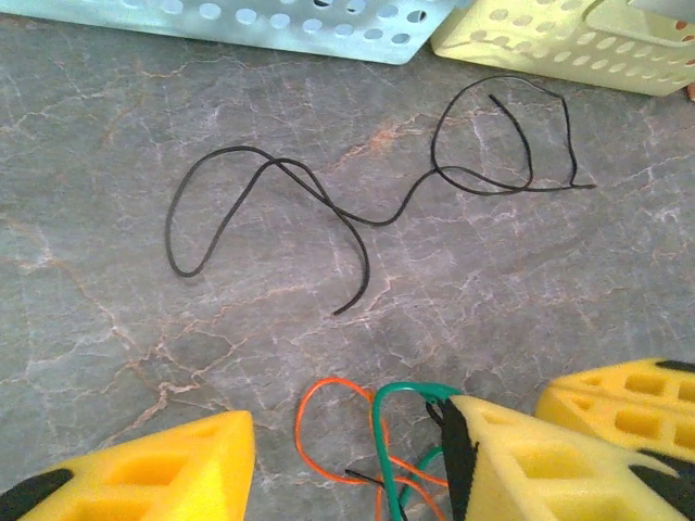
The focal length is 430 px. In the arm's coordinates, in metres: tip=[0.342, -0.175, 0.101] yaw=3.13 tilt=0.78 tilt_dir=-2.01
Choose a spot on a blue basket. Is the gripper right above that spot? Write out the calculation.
Blue basket: pixel (384, 32)
Where the gripper would land: (269, 397)
Error right in the image: about 0.043 m
Error up in the image: about 0.164 m
Image right, in the arm's axes = (cos(yaw), sin(yaw)) = (cos(3.13), sin(3.13)) = (-1.000, 0.012)
Image up, in the arm's axes = (-sin(yaw), cos(yaw)) = (-0.012, -1.000)
Move = error right * image right + error up * image up = 0.043 * (-1.000, 0.012) + 0.164 * (-0.012, -1.000) = (-0.045, -0.163) m
Target = tip + move = (0.342, -0.175) + (-0.045, -0.163) = (0.297, -0.338) m
Length of the move = sqrt((-0.045)^2 + (-0.163)^2) = 0.169 m
Lined up (within 0.02 m)? 0.169 >= 0.02, so no
